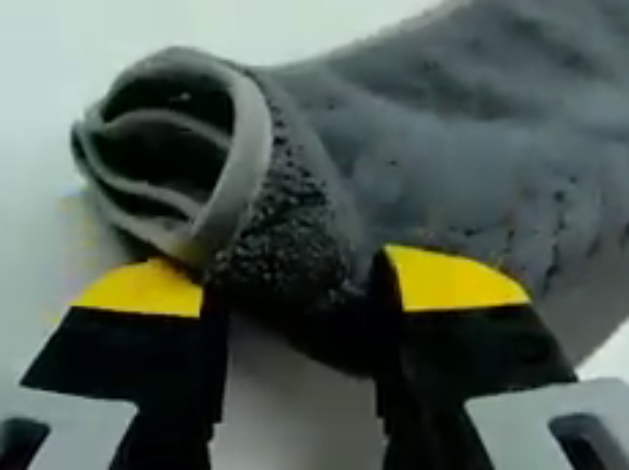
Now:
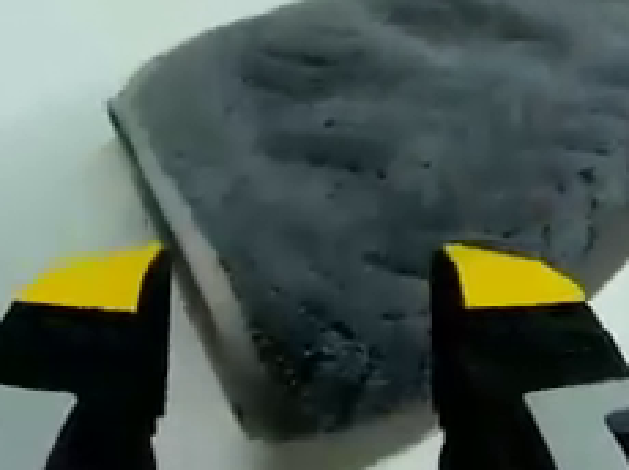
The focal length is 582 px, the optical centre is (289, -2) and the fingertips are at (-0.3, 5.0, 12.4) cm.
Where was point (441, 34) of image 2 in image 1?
[421, 108]
